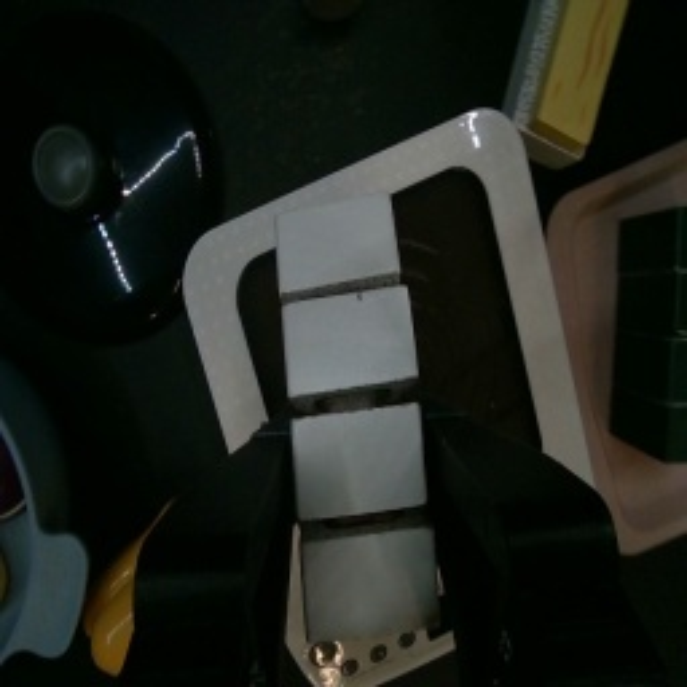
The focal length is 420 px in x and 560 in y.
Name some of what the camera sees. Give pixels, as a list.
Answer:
- roll (358, 460)

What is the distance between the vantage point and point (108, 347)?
198 mm

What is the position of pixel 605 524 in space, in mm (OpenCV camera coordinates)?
(46, 24, 74)

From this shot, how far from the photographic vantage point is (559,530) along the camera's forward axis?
7.3 cm

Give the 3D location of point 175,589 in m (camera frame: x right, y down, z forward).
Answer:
(-0.028, 0.030, 0.069)

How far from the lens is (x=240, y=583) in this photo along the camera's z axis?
0.069 meters

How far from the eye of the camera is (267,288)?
0.182 metres

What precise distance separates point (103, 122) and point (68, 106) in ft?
0.052

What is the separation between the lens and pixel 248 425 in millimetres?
179

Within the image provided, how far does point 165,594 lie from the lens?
0.069 metres

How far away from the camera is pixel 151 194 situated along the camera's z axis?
0.632 feet

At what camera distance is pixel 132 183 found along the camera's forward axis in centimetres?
19.2
